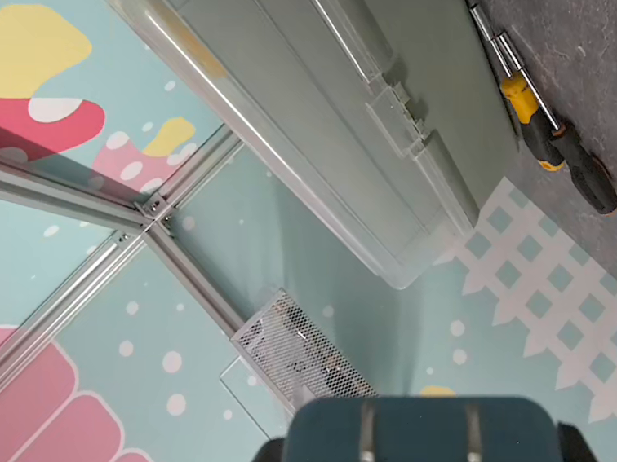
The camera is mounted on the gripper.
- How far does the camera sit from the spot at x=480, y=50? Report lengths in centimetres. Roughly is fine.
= 48
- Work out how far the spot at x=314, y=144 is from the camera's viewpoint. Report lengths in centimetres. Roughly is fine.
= 46
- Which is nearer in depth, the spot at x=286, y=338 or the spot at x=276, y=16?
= spot at x=276, y=16
